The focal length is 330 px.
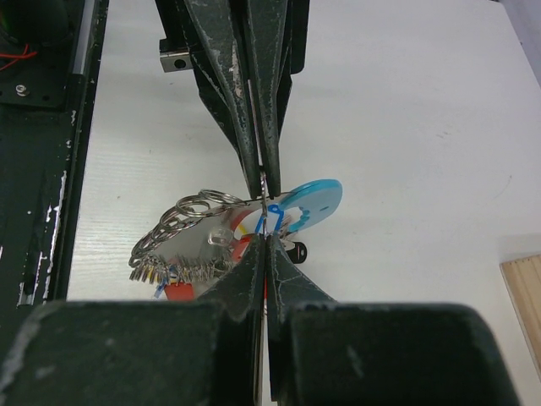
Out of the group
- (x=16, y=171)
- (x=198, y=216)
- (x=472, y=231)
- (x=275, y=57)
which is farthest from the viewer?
(x=472, y=231)

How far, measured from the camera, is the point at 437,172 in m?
0.436

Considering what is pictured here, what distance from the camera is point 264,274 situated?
0.102 metres

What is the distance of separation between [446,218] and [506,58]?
380 millimetres

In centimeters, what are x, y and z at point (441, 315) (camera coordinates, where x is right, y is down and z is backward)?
(1.8, 1.2, -3.4)

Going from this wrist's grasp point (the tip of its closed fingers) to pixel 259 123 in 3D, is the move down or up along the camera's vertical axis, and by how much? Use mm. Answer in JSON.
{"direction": "up", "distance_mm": 49}

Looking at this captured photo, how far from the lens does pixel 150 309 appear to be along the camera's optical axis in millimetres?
34

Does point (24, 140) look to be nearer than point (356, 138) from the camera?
Yes

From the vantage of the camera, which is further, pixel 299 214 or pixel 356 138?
pixel 356 138

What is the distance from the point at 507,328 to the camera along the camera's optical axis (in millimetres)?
375

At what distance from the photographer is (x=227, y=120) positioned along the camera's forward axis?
166mm

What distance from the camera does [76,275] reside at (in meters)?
0.281

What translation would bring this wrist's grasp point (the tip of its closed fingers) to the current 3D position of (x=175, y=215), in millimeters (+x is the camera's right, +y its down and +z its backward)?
(-46, -11, -18)

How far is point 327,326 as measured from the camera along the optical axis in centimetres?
3.3

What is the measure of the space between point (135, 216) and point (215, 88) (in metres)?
0.196

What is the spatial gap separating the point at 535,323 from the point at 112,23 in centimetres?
59.6

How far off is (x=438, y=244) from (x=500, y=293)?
0.309ft

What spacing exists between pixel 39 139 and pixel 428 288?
1.411ft

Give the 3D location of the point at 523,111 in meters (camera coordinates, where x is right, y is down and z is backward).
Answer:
(0.416, -0.153, -0.536)

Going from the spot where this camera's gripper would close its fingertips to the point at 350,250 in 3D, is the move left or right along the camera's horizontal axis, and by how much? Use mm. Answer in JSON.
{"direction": "right", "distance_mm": 89}

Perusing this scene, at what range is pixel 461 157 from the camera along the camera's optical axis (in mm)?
458

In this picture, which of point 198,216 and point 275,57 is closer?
point 275,57

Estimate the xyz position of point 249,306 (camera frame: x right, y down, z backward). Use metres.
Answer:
(-0.004, 0.022, -0.072)

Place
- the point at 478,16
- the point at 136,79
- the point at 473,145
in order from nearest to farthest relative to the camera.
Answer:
the point at 136,79, the point at 473,145, the point at 478,16

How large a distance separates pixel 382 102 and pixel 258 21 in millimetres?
378

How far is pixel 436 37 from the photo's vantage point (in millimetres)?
549

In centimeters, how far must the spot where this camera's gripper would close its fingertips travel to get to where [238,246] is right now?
4.0
